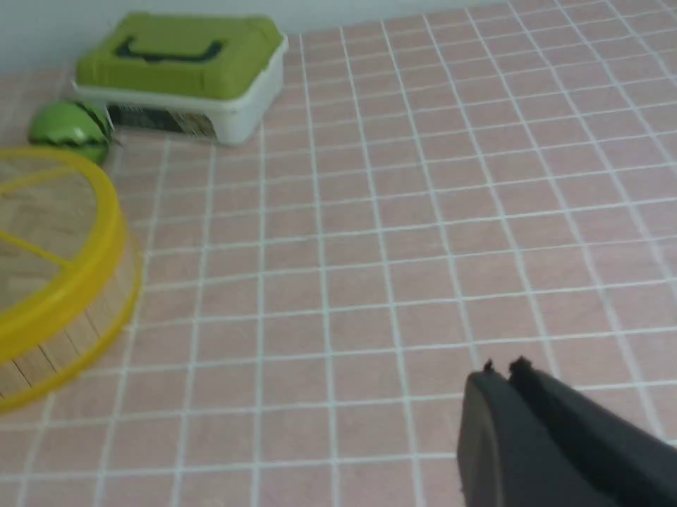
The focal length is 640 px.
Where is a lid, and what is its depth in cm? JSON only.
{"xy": [172, 55], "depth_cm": 61.0}
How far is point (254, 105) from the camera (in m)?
0.616
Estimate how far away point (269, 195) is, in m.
0.572
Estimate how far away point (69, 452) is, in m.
0.422
